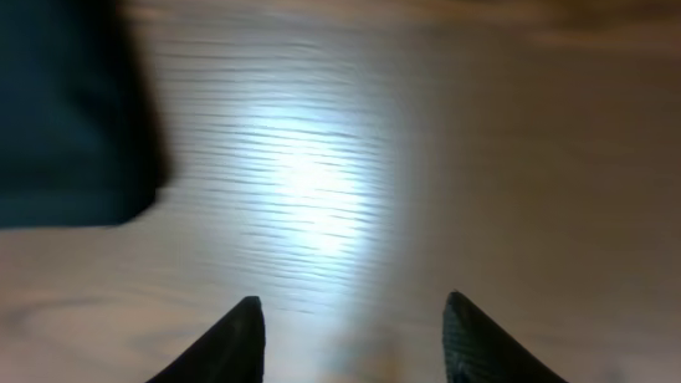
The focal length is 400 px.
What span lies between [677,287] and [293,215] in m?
0.198

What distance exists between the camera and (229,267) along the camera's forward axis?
23.8cm

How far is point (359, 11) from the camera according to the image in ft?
0.495

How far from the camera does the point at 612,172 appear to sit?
0.561 ft

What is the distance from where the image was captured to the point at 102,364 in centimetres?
31.7

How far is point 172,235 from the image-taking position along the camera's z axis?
9.05 inches

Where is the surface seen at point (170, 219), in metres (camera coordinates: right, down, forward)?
(-0.093, 0.015, 0.223)

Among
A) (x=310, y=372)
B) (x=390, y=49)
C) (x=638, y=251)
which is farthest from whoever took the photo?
(x=310, y=372)

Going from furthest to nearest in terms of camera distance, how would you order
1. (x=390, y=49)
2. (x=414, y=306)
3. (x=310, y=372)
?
1. (x=310, y=372)
2. (x=414, y=306)
3. (x=390, y=49)

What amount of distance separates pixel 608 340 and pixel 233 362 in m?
0.236

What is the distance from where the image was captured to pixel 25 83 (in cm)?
18.6

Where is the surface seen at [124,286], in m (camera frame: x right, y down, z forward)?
(-0.137, 0.060, 0.261)

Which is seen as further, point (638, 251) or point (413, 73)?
point (638, 251)

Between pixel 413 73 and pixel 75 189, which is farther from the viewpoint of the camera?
pixel 75 189

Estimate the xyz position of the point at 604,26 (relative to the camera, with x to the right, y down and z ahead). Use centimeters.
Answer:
(9.6, -6.0, 14.1)

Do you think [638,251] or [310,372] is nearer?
[638,251]

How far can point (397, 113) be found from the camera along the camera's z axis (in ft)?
0.562

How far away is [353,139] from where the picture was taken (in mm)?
181

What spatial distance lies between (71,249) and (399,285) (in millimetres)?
199

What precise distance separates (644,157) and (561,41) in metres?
0.065

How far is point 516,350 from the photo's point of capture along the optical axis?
0.067m

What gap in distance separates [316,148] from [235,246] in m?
0.081
